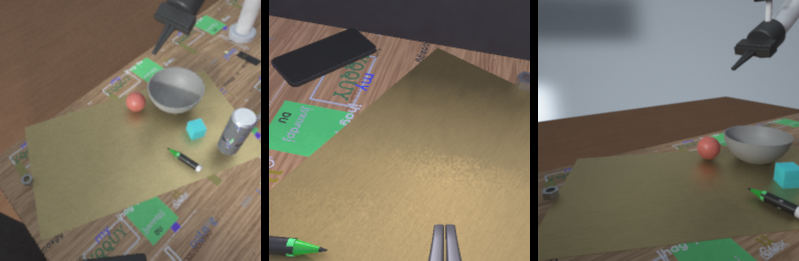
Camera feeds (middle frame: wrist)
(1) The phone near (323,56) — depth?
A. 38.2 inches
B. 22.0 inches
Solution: B
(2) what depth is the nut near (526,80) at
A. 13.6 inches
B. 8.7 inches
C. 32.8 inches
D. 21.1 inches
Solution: D
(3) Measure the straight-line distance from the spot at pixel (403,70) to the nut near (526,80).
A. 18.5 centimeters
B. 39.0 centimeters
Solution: A
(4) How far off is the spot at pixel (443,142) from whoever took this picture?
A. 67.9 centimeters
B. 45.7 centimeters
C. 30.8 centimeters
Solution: B
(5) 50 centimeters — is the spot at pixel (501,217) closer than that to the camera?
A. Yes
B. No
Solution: A
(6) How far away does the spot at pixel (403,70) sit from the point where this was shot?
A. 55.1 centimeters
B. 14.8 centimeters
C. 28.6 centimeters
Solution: A
